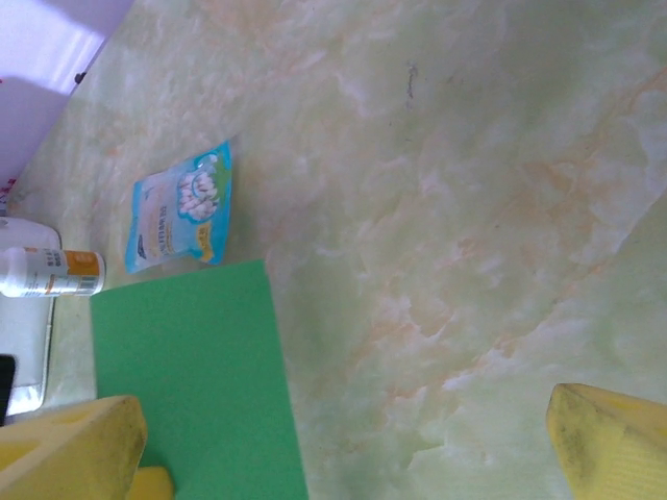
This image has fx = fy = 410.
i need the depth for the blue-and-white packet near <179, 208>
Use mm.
324 millimetres
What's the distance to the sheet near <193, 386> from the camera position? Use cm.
19.2 centimetres
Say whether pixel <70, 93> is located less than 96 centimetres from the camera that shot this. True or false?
True
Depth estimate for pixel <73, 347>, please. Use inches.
19.2 inches
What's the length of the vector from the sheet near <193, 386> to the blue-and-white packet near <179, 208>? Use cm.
17.4 centimetres
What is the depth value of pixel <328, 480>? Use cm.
24.3 centimetres
